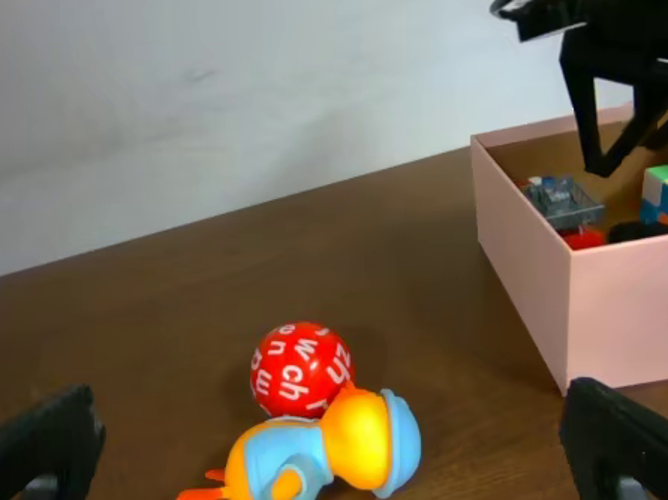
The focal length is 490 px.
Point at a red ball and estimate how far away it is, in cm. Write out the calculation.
Location: (301, 369)
Edge pixels: (264, 410), (332, 332)
Size in the image = √((332 - 264)² + (410 - 332)²) = 103 px
True size ≈ 5.9 cm
Depth = focal length · true size / size in the image = 490 · 5.9 / 103 = 28.1 cm
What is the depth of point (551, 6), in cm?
29.5
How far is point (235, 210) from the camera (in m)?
0.626
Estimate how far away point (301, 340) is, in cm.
28.3
